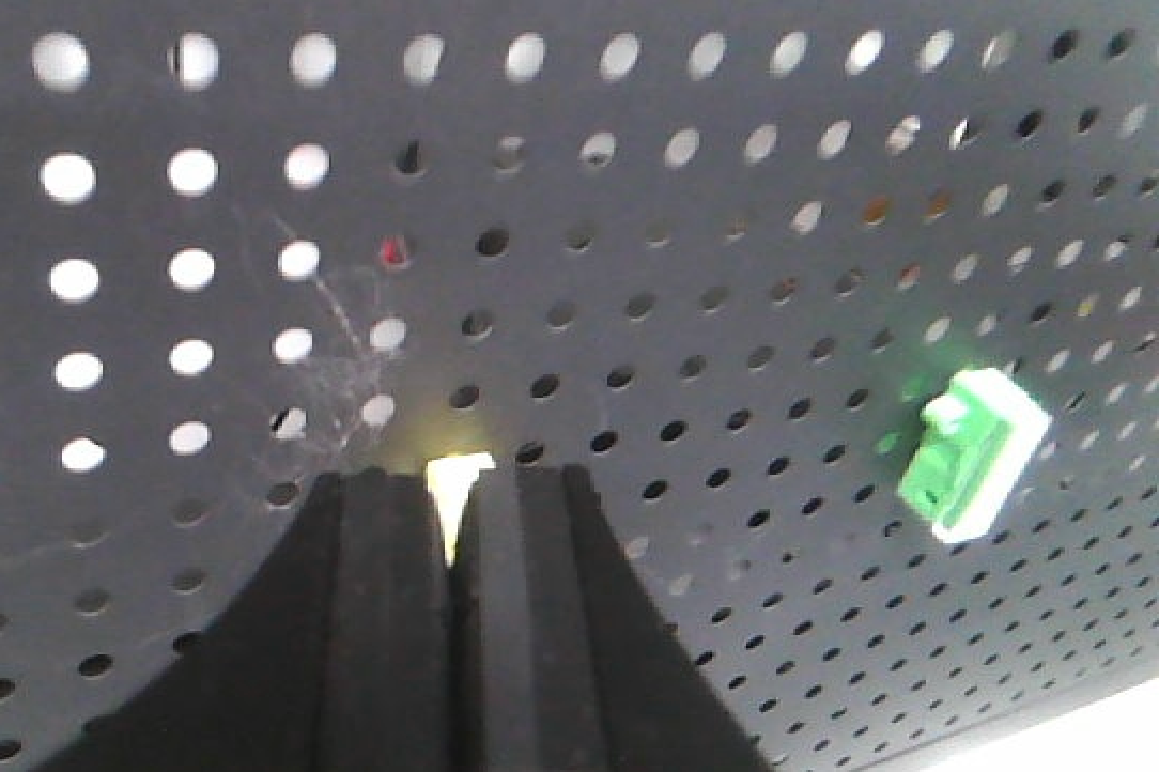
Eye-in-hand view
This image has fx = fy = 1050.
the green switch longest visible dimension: 3.9 cm
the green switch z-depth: 23.6 cm
